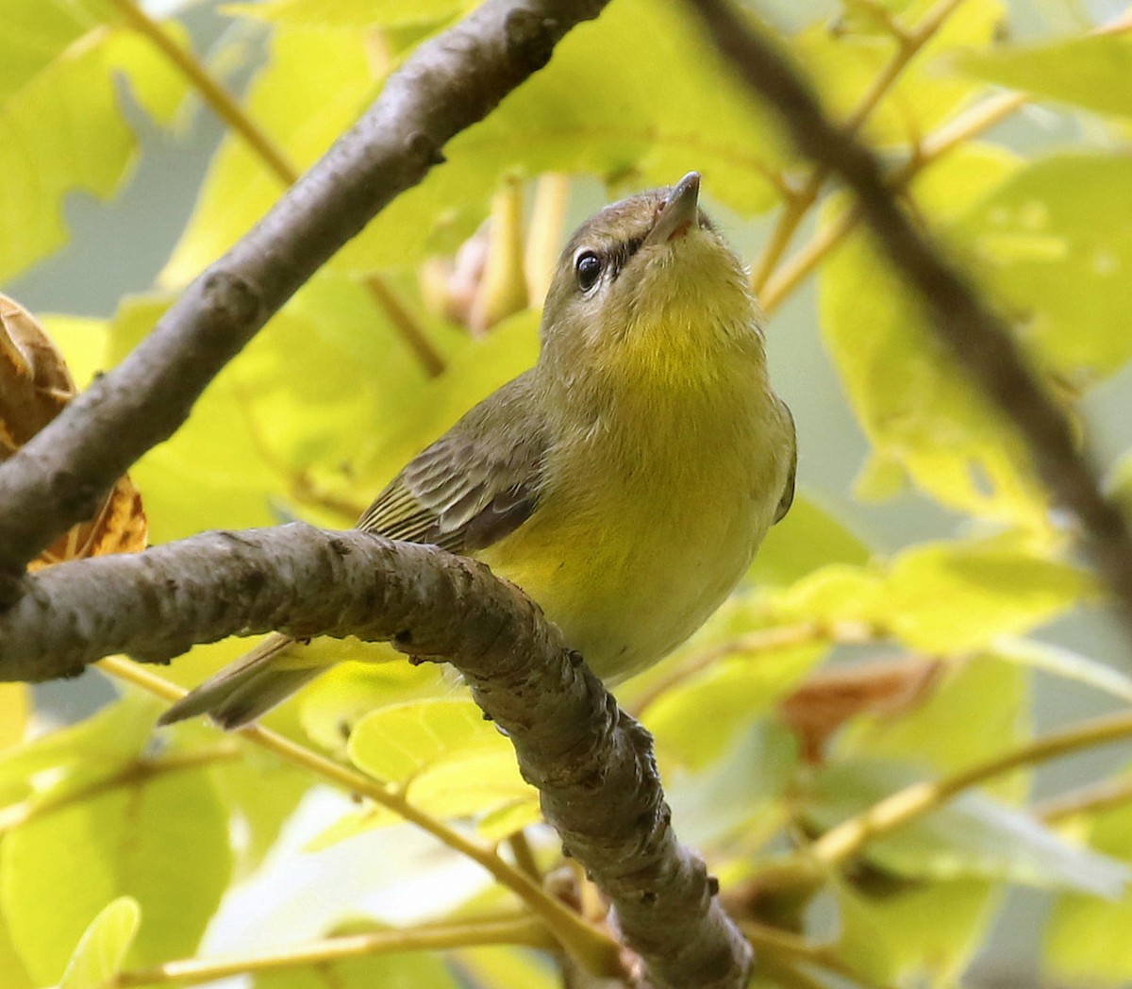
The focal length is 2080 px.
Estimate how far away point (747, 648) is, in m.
0.32
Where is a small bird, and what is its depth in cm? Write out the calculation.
Position in the image: (595, 458)
Edges: (224, 725), (754, 299)
Apparent span = √((754 - 224)² + (725 - 299)²) = 680 px
True span ≈ 9.7 cm
Distance from the camera = focal length · true span / apparent span = 2080 · 9.7 / 680 = 29.7 cm
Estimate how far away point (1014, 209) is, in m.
0.32
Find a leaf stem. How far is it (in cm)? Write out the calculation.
Position in the image: (386, 796)
Edges: (114, 656), (617, 950)
Apparent span = √((617 - 114)² + (950 - 656)²) = 583 px
True span ≈ 7.7 cm
Distance from the camera = focal length · true span / apparent span = 2080 · 7.7 / 583 = 27.5 cm
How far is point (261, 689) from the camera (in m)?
0.30
